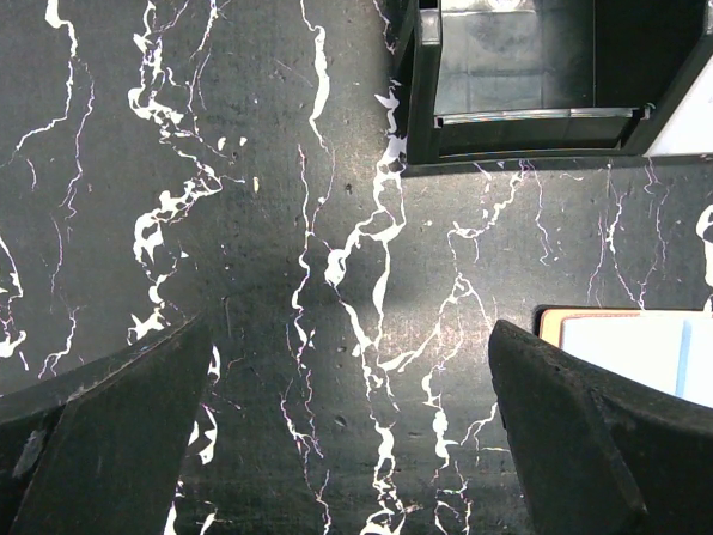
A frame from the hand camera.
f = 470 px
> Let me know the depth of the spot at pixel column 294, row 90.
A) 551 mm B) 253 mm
B)
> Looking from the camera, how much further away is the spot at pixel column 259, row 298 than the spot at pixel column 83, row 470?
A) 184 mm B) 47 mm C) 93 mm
A)
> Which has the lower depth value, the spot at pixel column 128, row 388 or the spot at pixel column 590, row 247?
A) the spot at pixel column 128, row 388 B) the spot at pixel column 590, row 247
A)
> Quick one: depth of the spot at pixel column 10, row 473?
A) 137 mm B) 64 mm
B)
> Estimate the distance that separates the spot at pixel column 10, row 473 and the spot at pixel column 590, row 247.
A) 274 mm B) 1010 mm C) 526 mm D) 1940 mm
A)
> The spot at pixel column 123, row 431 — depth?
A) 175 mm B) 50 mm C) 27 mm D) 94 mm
D)
